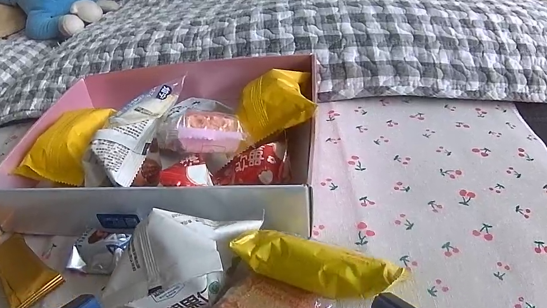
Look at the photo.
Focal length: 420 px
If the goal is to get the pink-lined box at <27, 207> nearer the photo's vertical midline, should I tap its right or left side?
Left

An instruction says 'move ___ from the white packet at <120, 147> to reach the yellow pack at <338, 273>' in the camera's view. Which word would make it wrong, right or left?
Left

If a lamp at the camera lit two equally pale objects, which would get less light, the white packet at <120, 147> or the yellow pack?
The white packet

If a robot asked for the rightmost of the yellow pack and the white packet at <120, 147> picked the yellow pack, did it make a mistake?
No

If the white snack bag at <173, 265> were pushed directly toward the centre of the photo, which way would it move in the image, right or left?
Right

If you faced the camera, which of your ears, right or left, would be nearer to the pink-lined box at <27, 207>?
Right

